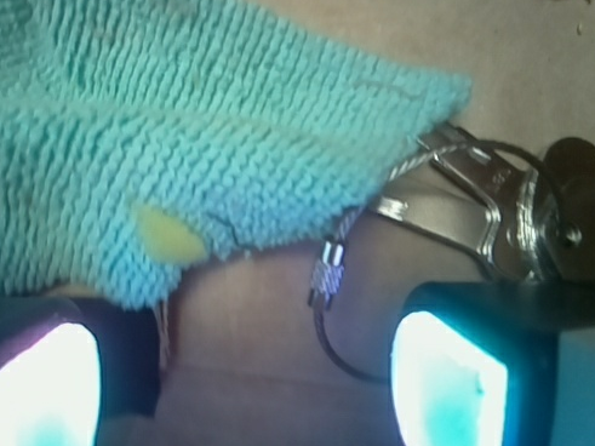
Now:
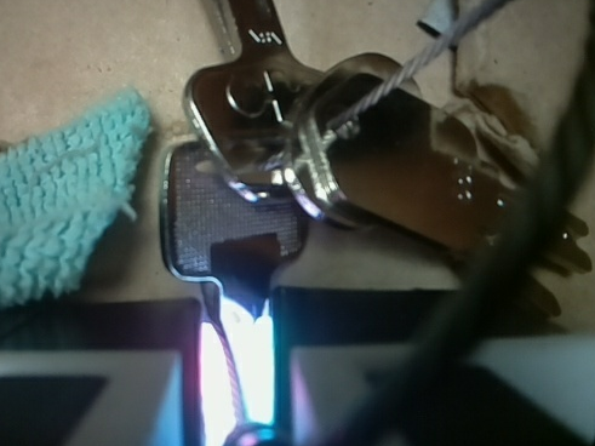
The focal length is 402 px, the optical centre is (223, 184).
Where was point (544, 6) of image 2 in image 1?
out of view
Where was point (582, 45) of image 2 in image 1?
out of view
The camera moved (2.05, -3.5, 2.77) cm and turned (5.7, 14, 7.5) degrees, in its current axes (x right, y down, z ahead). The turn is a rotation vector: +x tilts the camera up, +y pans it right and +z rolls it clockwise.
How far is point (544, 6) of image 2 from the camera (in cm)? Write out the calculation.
Match in image 1: out of view, so can't triangulate
Estimated depth ≈ 6.5 cm
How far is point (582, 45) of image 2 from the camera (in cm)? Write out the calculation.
Match in image 1: out of view, so can't triangulate
Estimated depth ≈ 6.5 cm
